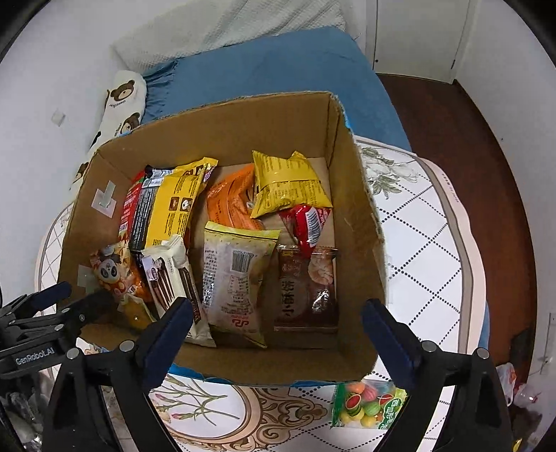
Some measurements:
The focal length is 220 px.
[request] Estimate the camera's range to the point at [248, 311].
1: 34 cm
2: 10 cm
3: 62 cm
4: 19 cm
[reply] 4: 19 cm
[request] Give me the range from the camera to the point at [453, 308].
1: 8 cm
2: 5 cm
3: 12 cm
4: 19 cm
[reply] 4: 19 cm
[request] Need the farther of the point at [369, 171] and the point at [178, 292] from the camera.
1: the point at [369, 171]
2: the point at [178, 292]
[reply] 1: the point at [369, 171]
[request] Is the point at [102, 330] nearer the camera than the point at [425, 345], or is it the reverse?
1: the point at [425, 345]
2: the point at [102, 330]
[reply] 1: the point at [425, 345]
